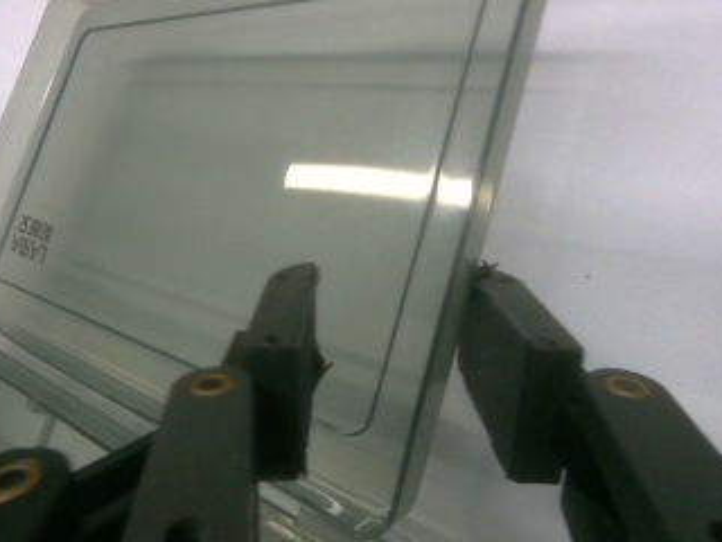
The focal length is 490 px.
### What's the camera's distance to the point at (596, 199) in centimeters? Number only.
12.0

### how far is the point at (260, 84) from the point at (639, 231) in real life
(Unit: centimeters) Number only.
13.7

### Find the depth of the point at (601, 156). (Unit: centimeters) Number only.
12.1

### Please report the distance between the lens and the point at (524, 105). (Unit: centimeters) Number only.
12.5

### The point at (161, 100) is it farther from camera than the point at (639, 231)?
Yep

### Checking: how far is the point at (653, 324) from my camera right now in centimeters? Number only.
10.9

### distance from the point at (653, 324) to the point at (596, 199) in centimeters? Number only.
3.2

